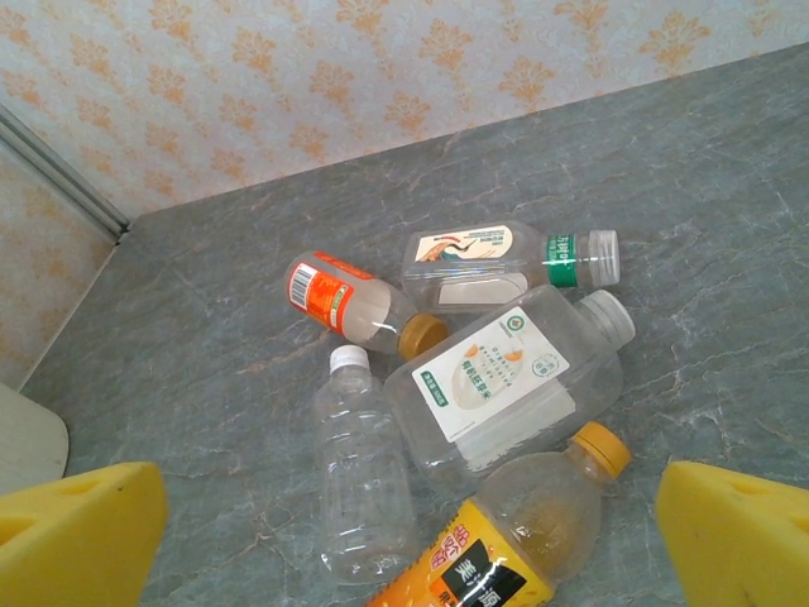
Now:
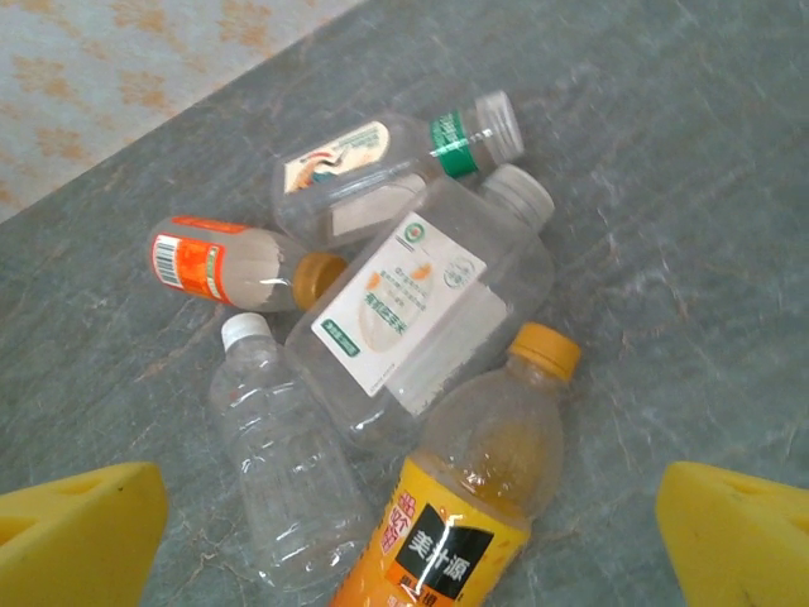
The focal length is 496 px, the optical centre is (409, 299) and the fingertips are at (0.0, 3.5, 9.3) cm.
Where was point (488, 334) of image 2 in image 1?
[555, 422]
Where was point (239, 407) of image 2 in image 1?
[337, 419]
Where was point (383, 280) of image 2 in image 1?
[481, 353]
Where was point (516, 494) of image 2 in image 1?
[552, 555]
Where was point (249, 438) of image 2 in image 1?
[341, 445]
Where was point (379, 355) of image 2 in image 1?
[464, 412]
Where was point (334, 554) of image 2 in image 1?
[377, 565]
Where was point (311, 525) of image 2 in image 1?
[373, 530]
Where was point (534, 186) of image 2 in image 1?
[622, 313]
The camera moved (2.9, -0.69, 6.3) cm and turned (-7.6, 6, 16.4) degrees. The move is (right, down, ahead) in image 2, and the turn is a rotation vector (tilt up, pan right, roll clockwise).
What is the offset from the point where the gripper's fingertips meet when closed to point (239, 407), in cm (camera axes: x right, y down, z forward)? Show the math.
Same point in image 1: (337, 419)
Lens distortion: small
With the camera's turn undone = (337, 419) rotated by (7.6, -6, -16.4) degrees = (314, 376)
Shift in x = 314 - 239 = 75 px
Pixels from centre = 314 - 409 = -95 px
Depth = (focal length * move right - pixels from centre * move ahead) / shift = (496 * 2.9 - (-95) * 6.3) / 75 = (1438.4 - (-598.5)) / 75 = 2036.9 / 75 = 27.2 cm
Right of the camera = (x - centre x) * depth / focal length = (239 - 409) * 27.2 / 496 = -9.3 cm
Down from the camera = (y - centre y) * depth / focal length = (407 - 299) * 27.2 / 496 = 5.9 cm
From the fingertips = (right, down, depth) - fingertips = (-9.3, 5.9, 27.2) - (0.0, 3.5, 9.3) = (-9.3, 2.4, 17.9) cm
Between the fingers? no
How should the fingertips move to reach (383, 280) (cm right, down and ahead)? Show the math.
Same point in image 1: (481, 353)
Lens distortion: small
With the camera's turn undone = (481, 353) rotated by (7.6, -6, -16.4) degrees = (432, 273)
Shift in x = 432 - 383 = 49 px
Pixels from centre = 432 - 409 = 23 px
Depth = (focal length * move right - pixels from centre * move ahead) / shift = (496 * 2.9 - 23 * 6.3) / 49 = (1438.4 - 144.9) / 49 = 1293.5 / 49 = 26.4 cm
Right of the camera = (x - centre x) * depth / focal length = (383 - 409) * 26.4 / 496 = -1.4 cm
Down from the camera = (y - centre y) * depth / focal length = (280 - 299) * 26.4 / 496 = -1.0 cm
From the fingertips = (right, down, depth) - fingertips = (-1.4, -1.0, 26.4) - (0.0, 3.5, 9.3) = (-1.4, -4.5, 17.1) cm
Between the fingers? no
